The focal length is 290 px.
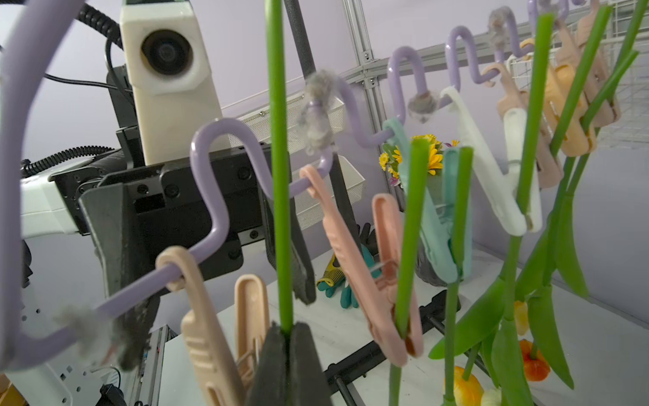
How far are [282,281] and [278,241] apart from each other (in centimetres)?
1.2

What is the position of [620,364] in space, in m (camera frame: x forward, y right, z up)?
(0.440, 0.367, -0.187)

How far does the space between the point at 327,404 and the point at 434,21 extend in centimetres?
62.6

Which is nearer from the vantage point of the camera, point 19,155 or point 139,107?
point 19,155

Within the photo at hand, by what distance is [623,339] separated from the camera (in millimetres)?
464

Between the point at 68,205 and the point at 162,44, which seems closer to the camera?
the point at 162,44

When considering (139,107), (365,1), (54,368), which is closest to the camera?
(139,107)

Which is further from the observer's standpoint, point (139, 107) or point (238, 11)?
point (238, 11)

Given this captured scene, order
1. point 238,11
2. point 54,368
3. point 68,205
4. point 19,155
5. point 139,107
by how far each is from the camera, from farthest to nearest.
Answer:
point 238,11, point 54,368, point 68,205, point 139,107, point 19,155

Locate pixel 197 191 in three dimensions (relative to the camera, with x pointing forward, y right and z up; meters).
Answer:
(0.151, -0.071, 0.006)

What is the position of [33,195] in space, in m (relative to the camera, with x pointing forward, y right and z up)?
(0.224, -0.259, 0.006)

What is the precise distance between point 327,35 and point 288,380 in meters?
0.762

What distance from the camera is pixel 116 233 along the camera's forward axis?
4.38 inches

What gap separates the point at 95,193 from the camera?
0.124m

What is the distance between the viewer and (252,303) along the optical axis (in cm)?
9.7

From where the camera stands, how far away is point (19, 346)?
64 mm

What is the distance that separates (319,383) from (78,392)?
0.516 meters

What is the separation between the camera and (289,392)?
0.072 meters

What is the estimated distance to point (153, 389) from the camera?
57.7cm

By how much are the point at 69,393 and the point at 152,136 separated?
0.447 metres

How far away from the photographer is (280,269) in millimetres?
85

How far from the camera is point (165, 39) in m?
0.113

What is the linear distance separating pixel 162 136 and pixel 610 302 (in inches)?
26.02
